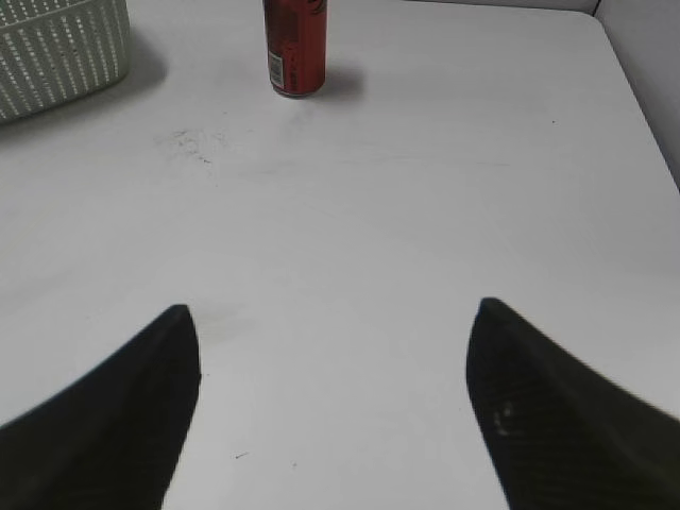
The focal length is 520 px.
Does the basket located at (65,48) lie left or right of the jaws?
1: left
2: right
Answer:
1
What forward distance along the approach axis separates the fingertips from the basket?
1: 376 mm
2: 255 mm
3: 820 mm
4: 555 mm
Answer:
1
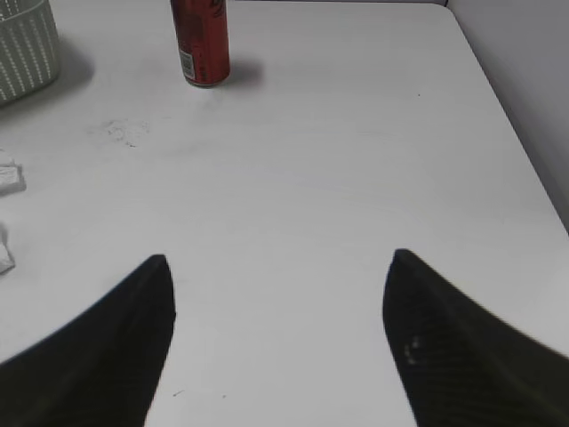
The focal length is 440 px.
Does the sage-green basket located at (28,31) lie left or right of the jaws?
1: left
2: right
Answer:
1
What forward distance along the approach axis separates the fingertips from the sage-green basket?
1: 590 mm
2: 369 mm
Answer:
2
